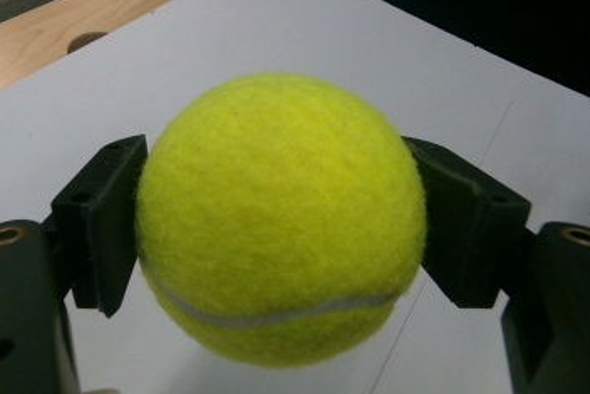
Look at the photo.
Does the width of the tennis ball exceed 6in? (yes/no)
No
